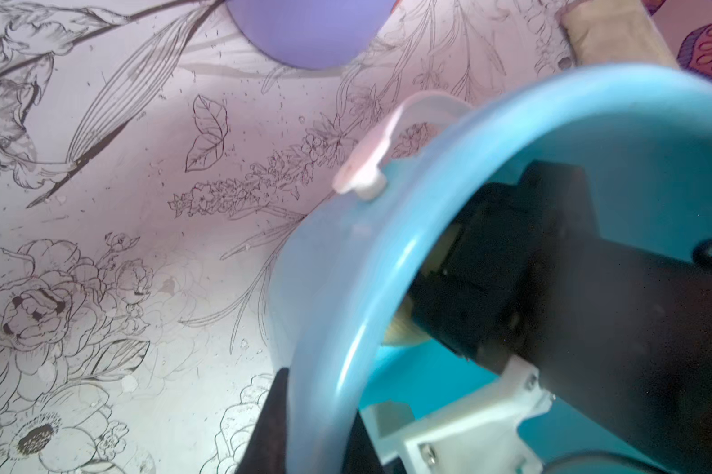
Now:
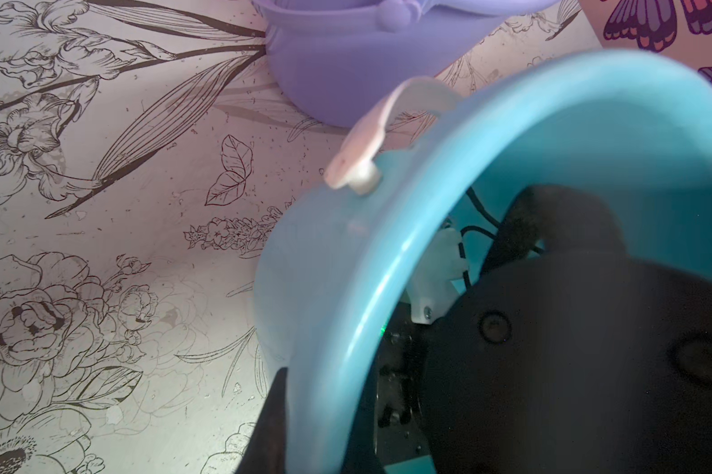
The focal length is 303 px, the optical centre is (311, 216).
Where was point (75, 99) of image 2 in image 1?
[32, 80]
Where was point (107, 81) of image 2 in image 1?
[62, 57]
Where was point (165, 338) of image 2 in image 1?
[166, 306]
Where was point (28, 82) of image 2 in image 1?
out of view
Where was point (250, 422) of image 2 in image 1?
[260, 375]
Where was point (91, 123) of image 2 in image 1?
[54, 104]
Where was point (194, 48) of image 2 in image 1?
[147, 6]
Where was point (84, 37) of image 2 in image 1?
[29, 12]
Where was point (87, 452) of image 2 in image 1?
[109, 419]
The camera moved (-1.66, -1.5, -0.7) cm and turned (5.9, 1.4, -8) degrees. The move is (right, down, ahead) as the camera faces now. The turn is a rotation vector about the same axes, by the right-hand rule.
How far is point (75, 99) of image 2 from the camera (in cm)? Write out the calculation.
In image 1: (32, 80)
Lens distortion: small, but non-square pixels can throw off triangulation
Estimated depth ≈ 25.7 cm
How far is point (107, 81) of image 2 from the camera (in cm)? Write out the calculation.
In image 1: (62, 57)
Lens distortion: small, but non-square pixels can throw off triangulation
Estimated depth ≈ 26.6 cm
